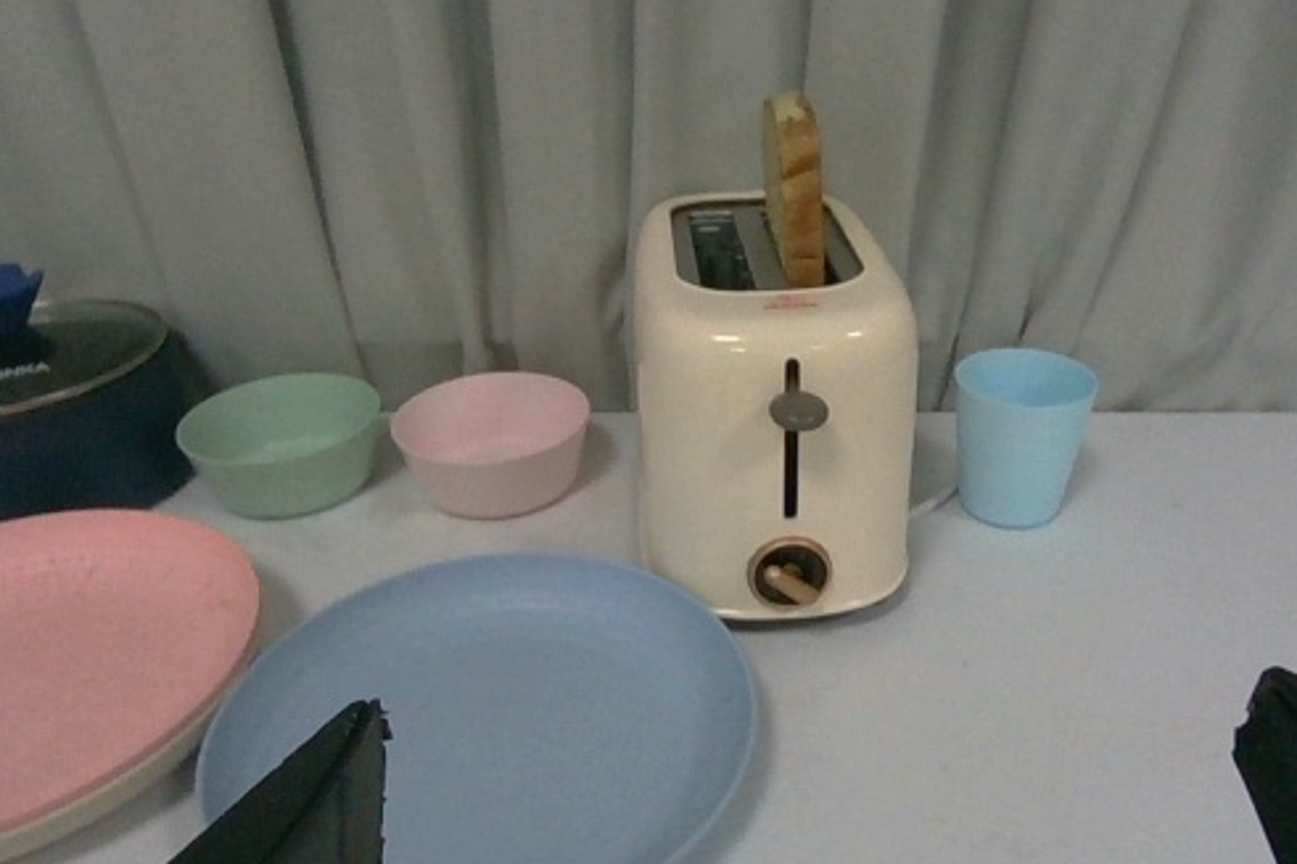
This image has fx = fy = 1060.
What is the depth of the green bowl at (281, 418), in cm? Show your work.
Physical span ~ 11.3 cm
Edges: (180, 445), (373, 445)
Apparent span = 373 - 180 = 193 px
Depth = focal length * physical span / apparent span = 1060 * 11.3 / 193 = 62.1 cm
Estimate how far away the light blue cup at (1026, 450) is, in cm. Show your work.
Physical span ~ 10.3 cm
Edges: (1026, 350), (1026, 527)
Apparent span = 527 - 350 = 177 px
Depth = focal length * physical span / apparent span = 1060 * 10.3 / 177 = 61.7 cm
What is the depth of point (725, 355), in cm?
44.7
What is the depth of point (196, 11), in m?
0.561
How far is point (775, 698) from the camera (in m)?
0.479
